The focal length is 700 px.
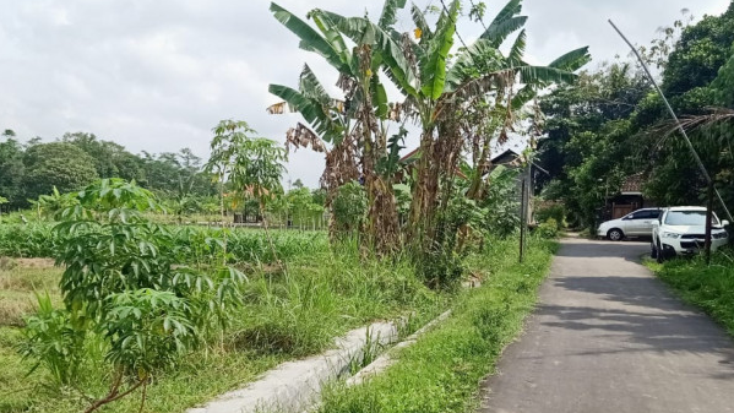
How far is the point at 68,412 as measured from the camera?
460cm

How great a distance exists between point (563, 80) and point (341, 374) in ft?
29.8

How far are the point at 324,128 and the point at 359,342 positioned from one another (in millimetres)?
6816

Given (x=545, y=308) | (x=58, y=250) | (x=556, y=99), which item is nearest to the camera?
(x=58, y=250)

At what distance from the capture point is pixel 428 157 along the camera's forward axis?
1332cm

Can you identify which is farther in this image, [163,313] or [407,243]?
[407,243]

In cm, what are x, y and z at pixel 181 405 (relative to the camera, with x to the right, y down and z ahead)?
(-132, 142, 489)

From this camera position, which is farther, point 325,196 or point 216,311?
point 325,196

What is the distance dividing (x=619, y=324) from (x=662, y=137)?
5.80m

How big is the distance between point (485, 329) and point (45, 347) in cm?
544

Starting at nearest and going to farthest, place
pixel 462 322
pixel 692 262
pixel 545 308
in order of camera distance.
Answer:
pixel 462 322
pixel 545 308
pixel 692 262

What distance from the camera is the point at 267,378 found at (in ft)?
19.4

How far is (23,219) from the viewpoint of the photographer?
846 inches

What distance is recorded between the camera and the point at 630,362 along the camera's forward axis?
775 cm

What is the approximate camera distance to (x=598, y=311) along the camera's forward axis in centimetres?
1129

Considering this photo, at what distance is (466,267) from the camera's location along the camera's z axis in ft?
45.5

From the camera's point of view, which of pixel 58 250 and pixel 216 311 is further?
pixel 216 311

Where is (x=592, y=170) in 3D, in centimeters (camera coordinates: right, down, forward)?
(1189, -188, 3770)

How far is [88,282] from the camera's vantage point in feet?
12.6

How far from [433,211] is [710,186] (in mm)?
6809

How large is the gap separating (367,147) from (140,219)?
366 inches

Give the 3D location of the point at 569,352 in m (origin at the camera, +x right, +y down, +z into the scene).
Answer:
(2.32, 1.68, 8.17)

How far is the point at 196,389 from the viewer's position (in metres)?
5.43
